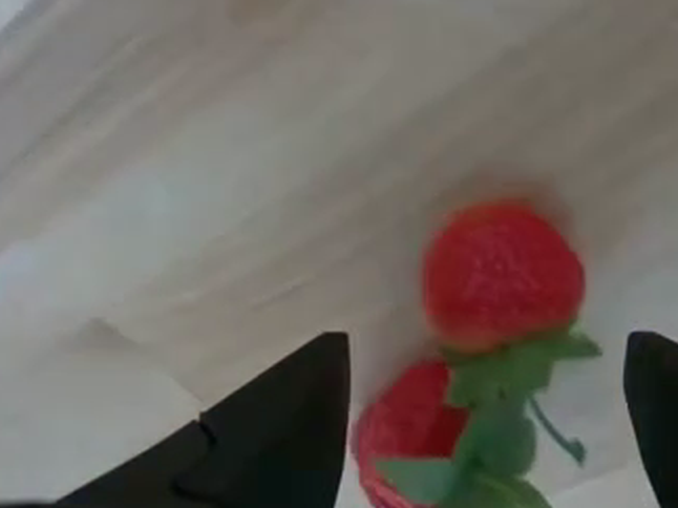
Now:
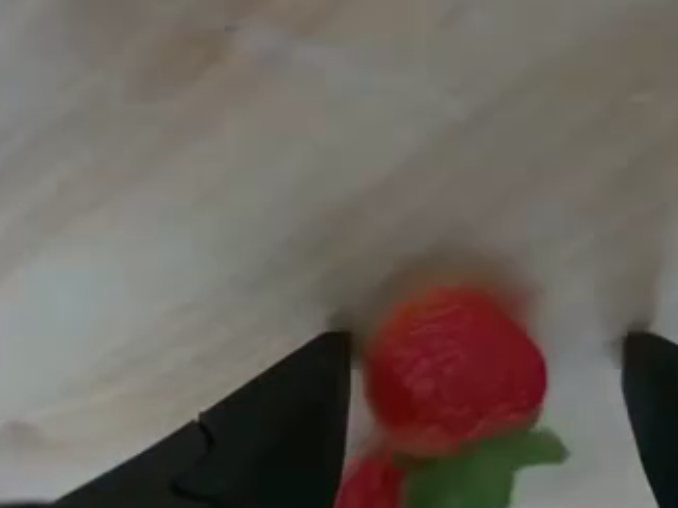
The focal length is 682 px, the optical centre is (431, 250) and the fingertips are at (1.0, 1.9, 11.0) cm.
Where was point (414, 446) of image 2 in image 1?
[461, 340]
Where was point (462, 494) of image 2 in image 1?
[502, 384]
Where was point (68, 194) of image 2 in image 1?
[166, 103]
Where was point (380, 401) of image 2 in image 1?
[429, 303]
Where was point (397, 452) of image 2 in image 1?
[445, 345]
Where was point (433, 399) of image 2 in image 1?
[478, 300]
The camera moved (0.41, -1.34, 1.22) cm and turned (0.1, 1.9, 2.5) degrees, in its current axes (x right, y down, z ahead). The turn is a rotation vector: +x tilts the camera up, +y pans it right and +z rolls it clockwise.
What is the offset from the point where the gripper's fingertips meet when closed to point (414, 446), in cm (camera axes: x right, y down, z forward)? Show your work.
In image 1: (461, 340)
Lens distortion: small
Without the rotation = (461, 340) rotated by (-0.1, -1.9, -2.5) degrees = (442, 340)
Disparity in y = 340 − 446 = -106 px
Pixels from centre = 340 − 250 = 90 px
Depth = (focal length × move down − pixels from centre × move ahead) ÷ disparity = (682 × (-1.34) − 90 × 1.22) ÷ (-106) = (-913.88 − 109.8) ÷ (-106) = -1023.68 ÷ (-106) = 9.7 cm
Right of the camera = (x − centre x) × depth ÷ focal length = (414 − 431) × 9.7 ÷ 682 = -0.2 cm
Down from the camera = (y − centre y) × depth ÷ focal length = (446 − 250) × 9.7 ÷ 682 = 2.8 cm
Offset = (right, down, depth) − fingertips = (-0.2, 2.8, 9.7) − (1.0, 1.9, 11.0) = (-1.2, 0.9, -1.3) cm
Would the fingertips close on that exact spot? yes
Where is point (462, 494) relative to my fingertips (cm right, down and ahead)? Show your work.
In image 1: (502, 384)
Lens distortion: small
Without the rotation = (502, 384) rotated by (-0.1, -1.9, -2.5) degrees = (485, 382)
Disparity in y = 382 − 494 = -112 px
Pixels from centre = 382 − 250 = 132 px
Depth = (focal length × move down − pixels from centre × move ahead) ÷ disparity = (682 × (-1.34) − 132 × 1.22) ÷ (-112) = (-913.88 − 161.04) ÷ (-112) = -1074.92 ÷ (-112) = 9.6 cm
Right of the camera = (x − centre x) × depth ÷ focal length = (462 − 431) × 9.6 ÷ 682 = 0.4 cm
Down from the camera = (y − centre y) × depth ÷ focal length = (494 − 250) × 9.6 ÷ 682 = 3.4 cm
Offset = (right, down, depth) − fingertips = (0.4, 3.4, 9.6) − (1.0, 1.9, 11.0) = (-0.6, 1.5, -1.4) cm
Would the fingertips close on that exact spot? maybe
